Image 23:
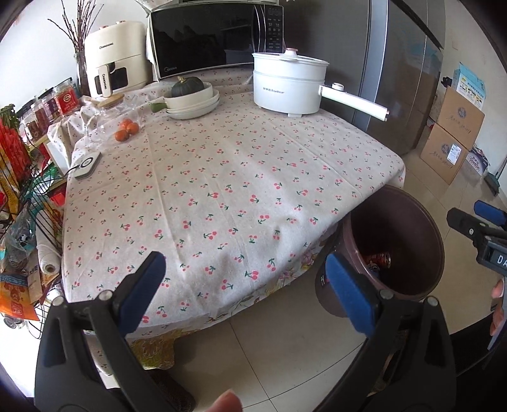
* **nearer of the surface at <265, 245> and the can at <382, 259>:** the surface at <265, 245>
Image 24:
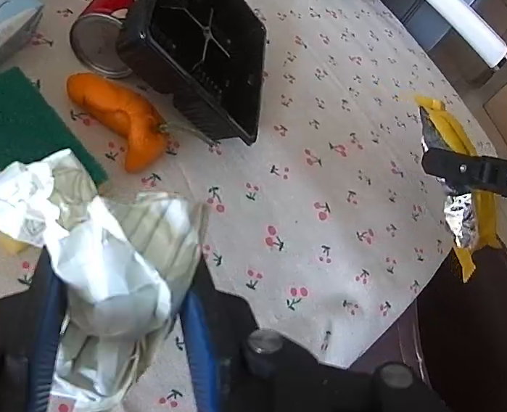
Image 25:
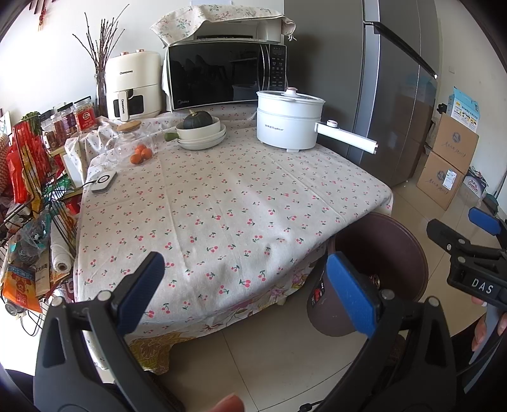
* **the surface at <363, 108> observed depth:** 55.2 centimeters
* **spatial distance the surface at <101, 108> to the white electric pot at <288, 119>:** 82.1 centimeters
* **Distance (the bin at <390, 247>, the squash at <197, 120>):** 68.3 centimeters
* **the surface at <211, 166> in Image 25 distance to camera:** 52.8 centimeters
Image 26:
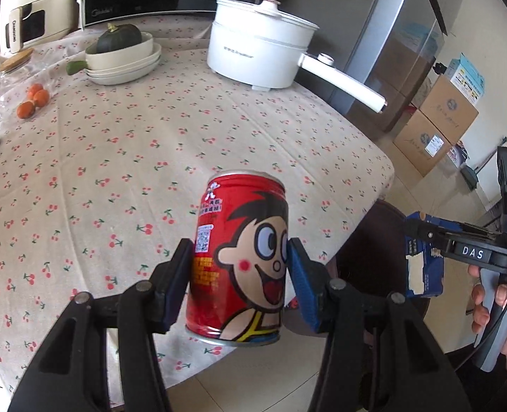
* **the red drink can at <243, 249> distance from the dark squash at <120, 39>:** 44.3 centimeters
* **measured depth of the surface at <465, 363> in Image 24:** 53.3 centimeters
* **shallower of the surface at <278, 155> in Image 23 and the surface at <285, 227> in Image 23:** the surface at <285, 227> in Image 23
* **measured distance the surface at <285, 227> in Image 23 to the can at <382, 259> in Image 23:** 35.8 centimeters
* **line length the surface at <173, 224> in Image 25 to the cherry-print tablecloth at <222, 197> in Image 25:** 12.2 centimeters
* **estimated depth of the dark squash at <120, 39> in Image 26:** 25.7 centimeters
